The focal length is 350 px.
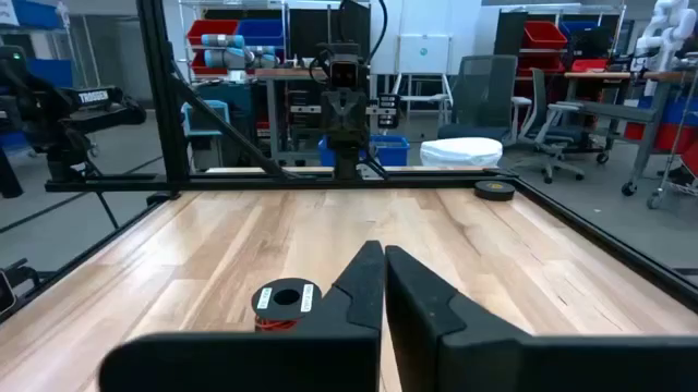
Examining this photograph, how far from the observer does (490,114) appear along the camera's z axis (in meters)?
2.947

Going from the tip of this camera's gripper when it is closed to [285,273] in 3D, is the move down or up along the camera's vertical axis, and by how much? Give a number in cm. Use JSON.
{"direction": "down", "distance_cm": 7.7}

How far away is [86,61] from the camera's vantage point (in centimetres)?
442.5

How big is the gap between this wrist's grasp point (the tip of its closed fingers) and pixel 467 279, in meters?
0.359

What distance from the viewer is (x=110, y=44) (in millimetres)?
4582

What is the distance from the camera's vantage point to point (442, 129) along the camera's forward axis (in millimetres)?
2884

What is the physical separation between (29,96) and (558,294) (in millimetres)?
900

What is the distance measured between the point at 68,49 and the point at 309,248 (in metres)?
4.646

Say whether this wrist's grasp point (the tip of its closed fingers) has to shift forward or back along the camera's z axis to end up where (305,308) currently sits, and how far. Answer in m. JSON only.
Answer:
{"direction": "forward", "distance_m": 0.216}

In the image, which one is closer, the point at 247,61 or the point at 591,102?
the point at 247,61

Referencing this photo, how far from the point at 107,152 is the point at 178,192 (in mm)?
4273

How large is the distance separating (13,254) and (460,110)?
331.2 centimetres

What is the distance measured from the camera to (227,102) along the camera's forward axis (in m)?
2.391

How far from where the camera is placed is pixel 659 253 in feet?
6.681

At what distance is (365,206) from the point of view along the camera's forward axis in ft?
2.177

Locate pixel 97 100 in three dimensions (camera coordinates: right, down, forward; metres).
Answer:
(-0.582, -0.224, 0.804)

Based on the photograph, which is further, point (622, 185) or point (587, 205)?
point (622, 185)

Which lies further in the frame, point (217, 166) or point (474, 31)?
point (474, 31)

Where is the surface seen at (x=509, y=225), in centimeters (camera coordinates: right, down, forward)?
(26.1, 4.6, 57.8)

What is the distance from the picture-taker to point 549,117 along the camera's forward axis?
3368mm

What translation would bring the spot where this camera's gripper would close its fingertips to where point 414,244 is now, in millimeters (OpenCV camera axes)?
(84, 50, 411)

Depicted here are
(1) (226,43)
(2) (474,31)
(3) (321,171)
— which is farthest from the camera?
(2) (474,31)

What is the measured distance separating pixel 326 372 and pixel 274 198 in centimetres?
68.4

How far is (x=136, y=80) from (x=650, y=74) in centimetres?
573.6

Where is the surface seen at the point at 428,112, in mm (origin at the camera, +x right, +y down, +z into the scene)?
(1110, -1232, 5082)

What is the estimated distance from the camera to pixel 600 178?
3413 mm

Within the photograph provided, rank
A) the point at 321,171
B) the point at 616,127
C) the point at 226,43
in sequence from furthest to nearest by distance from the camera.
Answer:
the point at 616,127 > the point at 226,43 > the point at 321,171
